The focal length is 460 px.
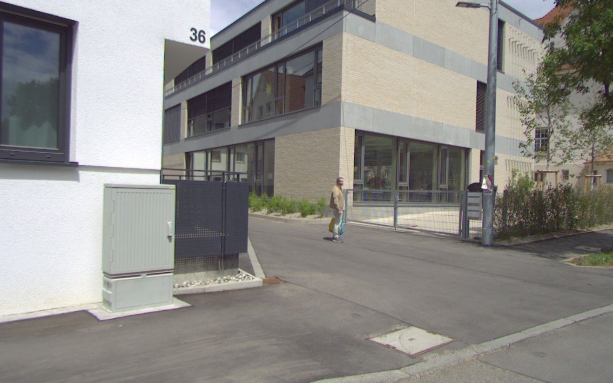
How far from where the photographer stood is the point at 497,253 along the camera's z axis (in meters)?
10.6

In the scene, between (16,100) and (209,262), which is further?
(209,262)

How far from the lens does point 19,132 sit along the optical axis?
497 centimetres

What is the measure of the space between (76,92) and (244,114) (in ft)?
66.8

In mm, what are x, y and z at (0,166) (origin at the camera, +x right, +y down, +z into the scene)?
(-3164, -247, 4624)

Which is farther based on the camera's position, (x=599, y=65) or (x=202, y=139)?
(x=202, y=139)

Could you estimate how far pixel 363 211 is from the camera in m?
18.8

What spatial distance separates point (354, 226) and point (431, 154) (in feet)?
41.0

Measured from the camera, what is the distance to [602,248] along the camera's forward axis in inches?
481

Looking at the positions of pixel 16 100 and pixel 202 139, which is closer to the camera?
pixel 16 100

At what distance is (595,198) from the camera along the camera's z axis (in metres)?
17.6

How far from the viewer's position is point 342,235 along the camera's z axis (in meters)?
13.4

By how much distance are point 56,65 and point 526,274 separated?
26.4 feet

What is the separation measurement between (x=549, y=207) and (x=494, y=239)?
300 cm

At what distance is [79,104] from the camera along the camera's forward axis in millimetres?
5152

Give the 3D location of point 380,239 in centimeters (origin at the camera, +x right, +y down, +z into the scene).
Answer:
(200, 126, 1277)

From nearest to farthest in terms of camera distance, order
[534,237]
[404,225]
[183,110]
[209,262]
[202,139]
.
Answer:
[209,262] < [534,237] < [404,225] < [202,139] < [183,110]

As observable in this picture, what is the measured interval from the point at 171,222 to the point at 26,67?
2334mm

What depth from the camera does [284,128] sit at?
21.3 metres

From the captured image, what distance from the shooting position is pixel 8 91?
490 centimetres

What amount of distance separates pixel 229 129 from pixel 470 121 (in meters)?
13.0

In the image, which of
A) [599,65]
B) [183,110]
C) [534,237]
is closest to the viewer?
[599,65]

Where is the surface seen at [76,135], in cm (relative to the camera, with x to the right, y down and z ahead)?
(-262, -61, 513)
